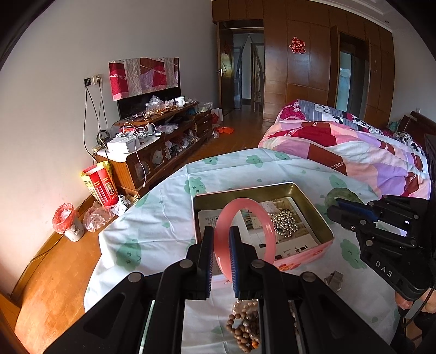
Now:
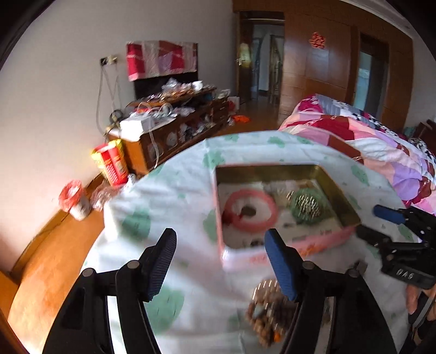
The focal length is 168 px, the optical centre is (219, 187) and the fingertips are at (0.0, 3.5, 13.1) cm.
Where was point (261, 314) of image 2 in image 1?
[239, 325]
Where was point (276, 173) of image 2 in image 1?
[253, 194]
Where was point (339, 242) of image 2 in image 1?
[314, 258]
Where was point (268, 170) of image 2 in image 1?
[245, 192]
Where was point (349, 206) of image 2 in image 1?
[322, 221]
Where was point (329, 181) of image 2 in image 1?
[304, 199]
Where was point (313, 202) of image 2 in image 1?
[289, 220]
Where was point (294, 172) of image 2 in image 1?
[271, 192]
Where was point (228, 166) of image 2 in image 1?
[206, 193]
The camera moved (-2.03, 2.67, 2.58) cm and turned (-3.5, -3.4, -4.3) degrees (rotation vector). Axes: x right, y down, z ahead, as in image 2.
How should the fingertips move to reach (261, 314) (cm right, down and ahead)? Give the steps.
Same point in image 1: (239, 325)
Lens distortion: too large to triangulate
Depth by eye ~ 12.2 cm
Right of the camera ~ 4.0 cm
Down from the camera ~ 12.0 cm
From the fingertips = (right, down, depth) - fingertips = (4.0, 12.0, 12.2) - (0.0, 3.5, 13.1) = (4.0, 8.5, -0.9) cm
Would the fingertips close on that exact spot? no
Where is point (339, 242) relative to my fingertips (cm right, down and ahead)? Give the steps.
Same point in image 1: (314, 258)
Lens distortion: too large to triangulate
Depth by eye ~ 17.8 cm
Right of the camera ~ 16.5 cm
Down from the camera ~ 7.6 cm
From the fingertips = (right, down, depth) - fingertips = (16.5, 7.6, 17.8) - (0.0, 3.5, 13.1) = (16.5, 4.1, 4.7) cm
Would the fingertips close on that exact spot? no
